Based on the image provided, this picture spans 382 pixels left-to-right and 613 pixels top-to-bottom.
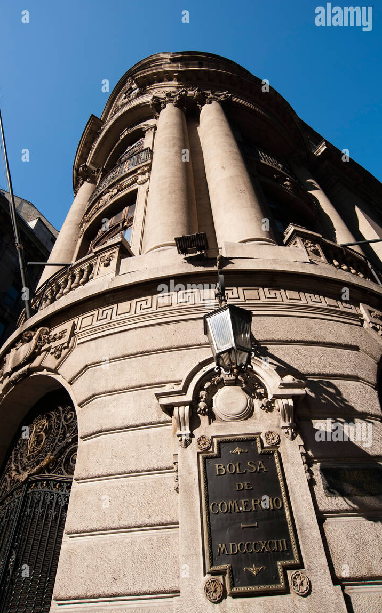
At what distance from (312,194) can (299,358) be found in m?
11.0

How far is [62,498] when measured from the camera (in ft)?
19.4

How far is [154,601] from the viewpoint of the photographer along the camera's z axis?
152 inches

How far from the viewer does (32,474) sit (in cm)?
656

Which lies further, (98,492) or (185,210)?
(185,210)

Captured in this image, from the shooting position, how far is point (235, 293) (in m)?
6.48

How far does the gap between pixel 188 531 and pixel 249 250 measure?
494 centimetres

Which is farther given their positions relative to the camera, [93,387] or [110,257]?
[110,257]

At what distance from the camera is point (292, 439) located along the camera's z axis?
462cm

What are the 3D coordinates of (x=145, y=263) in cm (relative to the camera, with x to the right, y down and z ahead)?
(-91, -85, 735)

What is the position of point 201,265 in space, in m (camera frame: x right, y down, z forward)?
(0.19, -0.73, 6.67)

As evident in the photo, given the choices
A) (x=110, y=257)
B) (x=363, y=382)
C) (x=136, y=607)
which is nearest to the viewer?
(x=136, y=607)

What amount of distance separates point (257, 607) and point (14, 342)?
677 centimetres

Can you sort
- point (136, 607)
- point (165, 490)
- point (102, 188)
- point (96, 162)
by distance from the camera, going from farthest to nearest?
1. point (96, 162)
2. point (102, 188)
3. point (165, 490)
4. point (136, 607)

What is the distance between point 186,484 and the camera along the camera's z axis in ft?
14.3

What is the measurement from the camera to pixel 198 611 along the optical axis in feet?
11.9

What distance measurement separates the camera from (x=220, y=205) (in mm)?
9284

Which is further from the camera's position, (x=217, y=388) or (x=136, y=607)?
(x=217, y=388)

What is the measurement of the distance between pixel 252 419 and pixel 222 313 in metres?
1.46

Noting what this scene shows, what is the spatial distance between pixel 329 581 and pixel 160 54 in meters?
19.8

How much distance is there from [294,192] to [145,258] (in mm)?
7652

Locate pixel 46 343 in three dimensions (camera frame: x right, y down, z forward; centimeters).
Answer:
(-288, 73, 724)

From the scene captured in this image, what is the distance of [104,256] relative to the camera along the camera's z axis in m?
8.18
